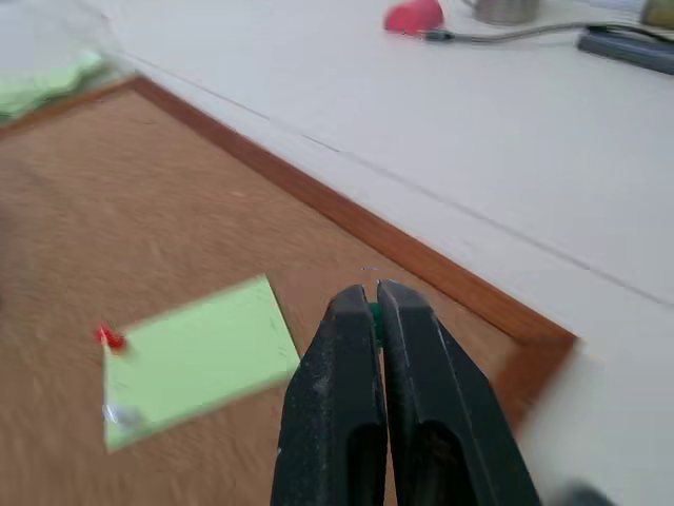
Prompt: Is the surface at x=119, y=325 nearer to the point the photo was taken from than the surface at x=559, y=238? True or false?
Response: true

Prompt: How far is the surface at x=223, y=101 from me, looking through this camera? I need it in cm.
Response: Close to 33.2 centimetres.

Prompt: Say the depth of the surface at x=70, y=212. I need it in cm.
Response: The depth is 24.0 centimetres.

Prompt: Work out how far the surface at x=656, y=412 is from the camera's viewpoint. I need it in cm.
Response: The surface at x=656, y=412 sits about 15.6 centimetres away.

